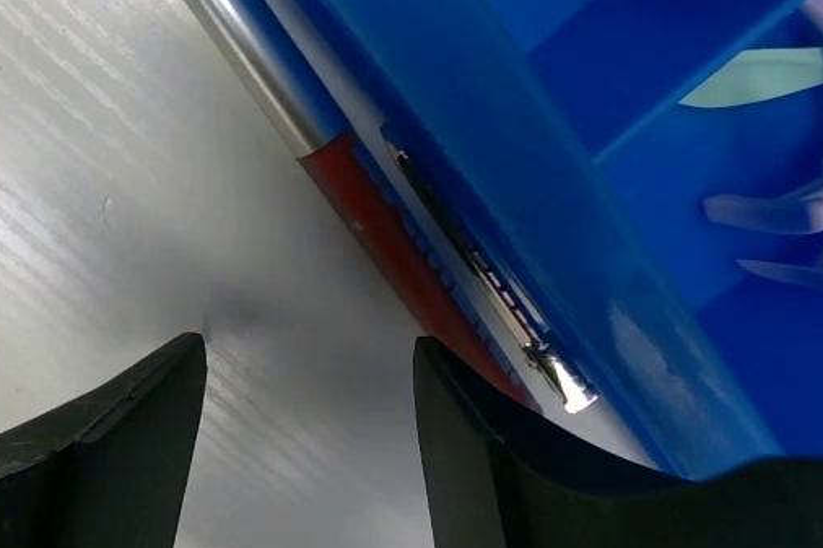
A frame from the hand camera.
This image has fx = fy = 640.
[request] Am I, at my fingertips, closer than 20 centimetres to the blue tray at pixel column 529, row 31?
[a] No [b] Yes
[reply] [b] Yes
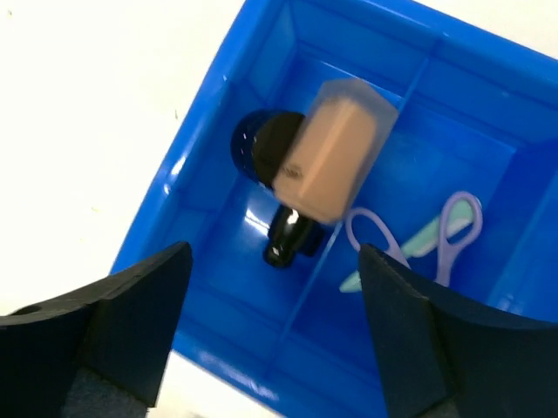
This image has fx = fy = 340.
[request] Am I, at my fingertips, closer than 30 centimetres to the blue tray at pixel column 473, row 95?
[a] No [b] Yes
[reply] [b] Yes
